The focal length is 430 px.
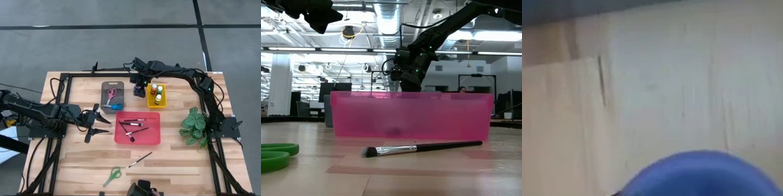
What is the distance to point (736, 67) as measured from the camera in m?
0.169

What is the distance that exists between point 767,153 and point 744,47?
4.3cm

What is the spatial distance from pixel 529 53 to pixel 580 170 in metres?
0.055

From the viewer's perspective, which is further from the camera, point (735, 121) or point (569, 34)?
point (569, 34)

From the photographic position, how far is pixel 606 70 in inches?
7.13

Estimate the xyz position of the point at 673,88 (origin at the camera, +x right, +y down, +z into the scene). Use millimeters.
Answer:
(9, -3, 173)

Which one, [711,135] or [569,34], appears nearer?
[711,135]

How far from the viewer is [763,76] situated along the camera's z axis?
0.165 meters

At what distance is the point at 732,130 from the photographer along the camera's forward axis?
16.5 centimetres

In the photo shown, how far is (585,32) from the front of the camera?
0.609 ft

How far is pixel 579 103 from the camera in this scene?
18.2 centimetres

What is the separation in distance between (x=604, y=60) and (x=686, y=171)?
0.117m

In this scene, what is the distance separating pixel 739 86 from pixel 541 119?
0.273ft

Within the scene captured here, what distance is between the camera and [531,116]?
0.186m

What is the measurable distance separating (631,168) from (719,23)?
0.068 m

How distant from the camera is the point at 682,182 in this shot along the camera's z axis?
0.231 feet

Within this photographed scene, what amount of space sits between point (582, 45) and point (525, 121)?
0.131ft

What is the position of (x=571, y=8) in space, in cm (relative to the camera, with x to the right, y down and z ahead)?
(-3.1, -3.4, 17.4)

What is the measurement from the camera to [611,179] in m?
0.173

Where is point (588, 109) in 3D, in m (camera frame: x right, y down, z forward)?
(-0.026, 0.005, 0.180)
